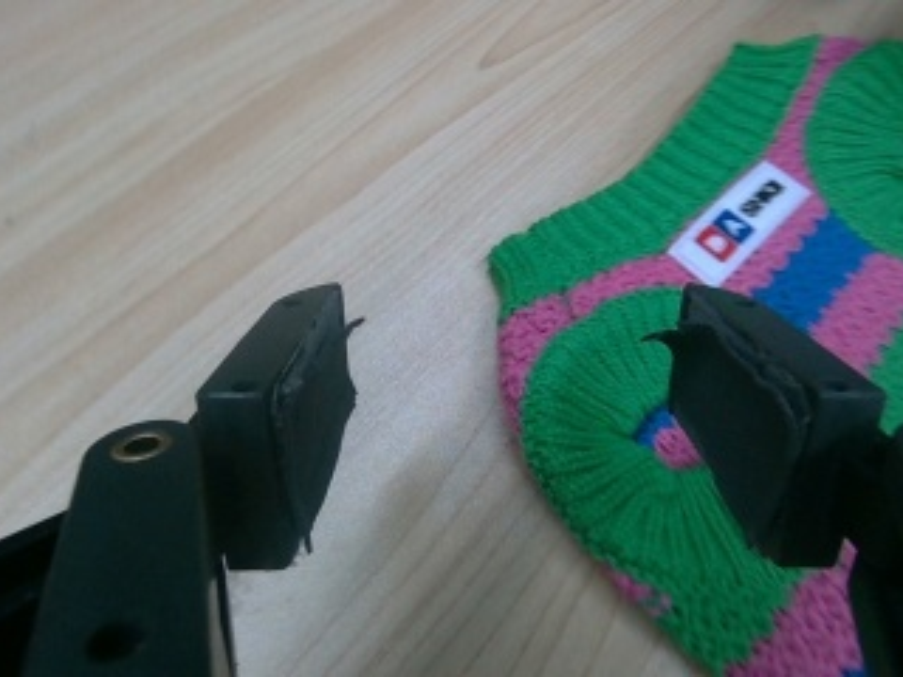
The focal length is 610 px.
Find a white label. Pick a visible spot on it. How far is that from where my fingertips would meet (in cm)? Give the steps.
Where the fingertips would meet: at (524, 373), depth ≈ 11.2 cm
White label: at (760, 201), depth ≈ 14.8 cm
Forward = object depth - fingertip depth = 14.8 - 11.2 = 3.6 cm
Right of the fingertips ≈ 6.1 cm
Down from the fingertips ≈ -4.0 cm
Total distance = sqrt(forward^2 + right^2 + down^2) = sqrt(3.6^2 + 6.1^2 + (-4.0)^2) = 8.1 cm
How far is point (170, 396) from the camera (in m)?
0.138
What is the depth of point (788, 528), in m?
0.071
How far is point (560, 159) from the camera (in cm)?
16.6
